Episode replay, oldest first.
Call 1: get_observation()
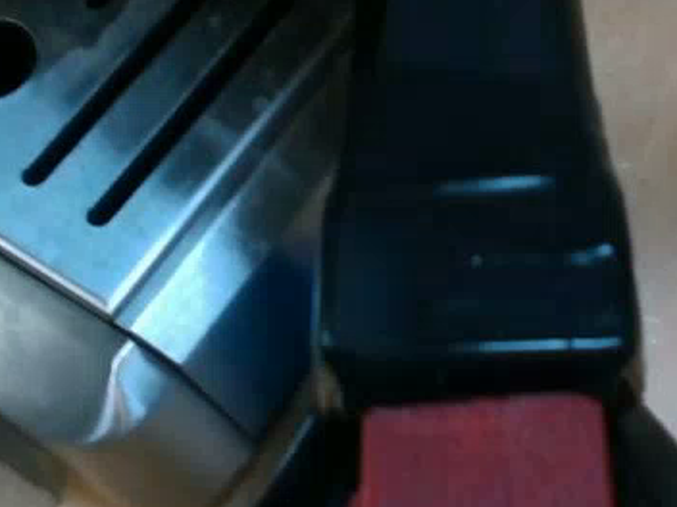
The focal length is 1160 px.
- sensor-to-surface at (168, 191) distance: 22.0 cm
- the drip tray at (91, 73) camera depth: 23.2 cm
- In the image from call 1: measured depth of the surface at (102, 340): 21.0 cm
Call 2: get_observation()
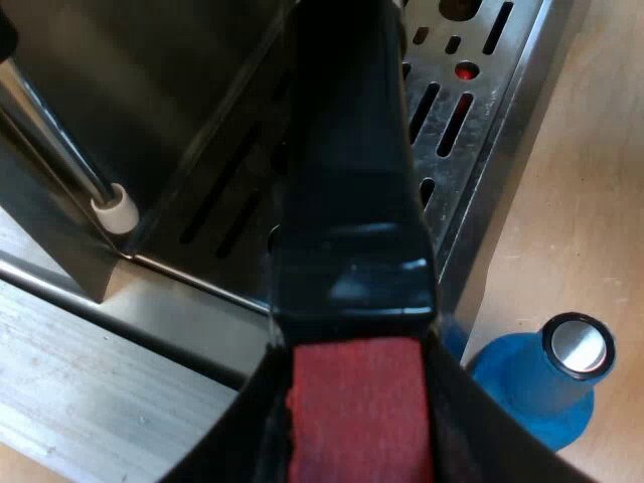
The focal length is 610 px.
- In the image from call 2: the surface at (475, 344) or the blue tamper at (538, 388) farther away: the surface at (475, 344)
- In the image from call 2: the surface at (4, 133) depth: 16.8 cm
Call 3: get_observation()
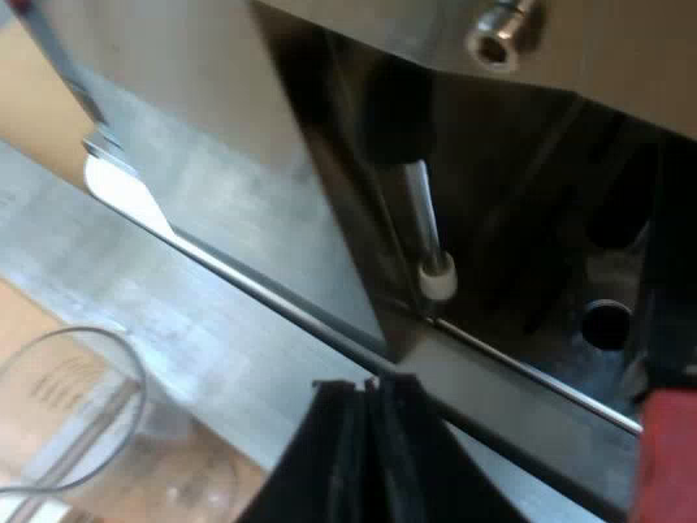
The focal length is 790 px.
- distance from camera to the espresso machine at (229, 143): 22.0 cm
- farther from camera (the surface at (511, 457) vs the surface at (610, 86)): the surface at (511, 457)
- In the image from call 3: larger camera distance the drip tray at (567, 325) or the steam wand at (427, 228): the drip tray
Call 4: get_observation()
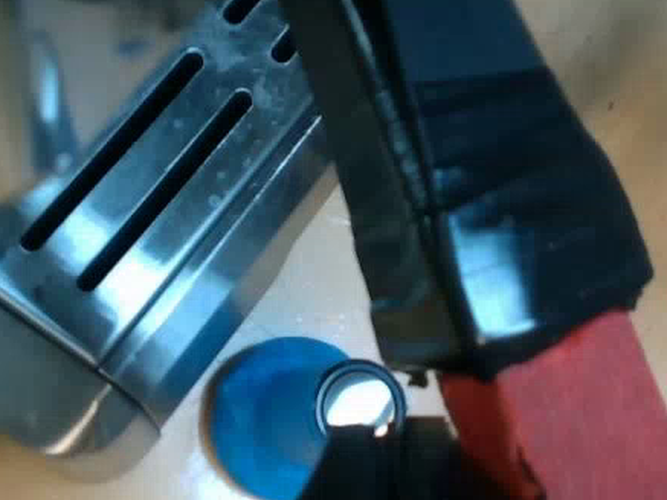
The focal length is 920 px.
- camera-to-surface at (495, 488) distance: 9.4 cm
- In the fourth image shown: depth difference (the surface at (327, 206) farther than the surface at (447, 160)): 20.8 cm
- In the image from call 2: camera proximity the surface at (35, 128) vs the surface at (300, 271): the surface at (300, 271)
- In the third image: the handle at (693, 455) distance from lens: 11.7 cm
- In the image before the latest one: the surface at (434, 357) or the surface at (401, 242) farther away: the surface at (434, 357)
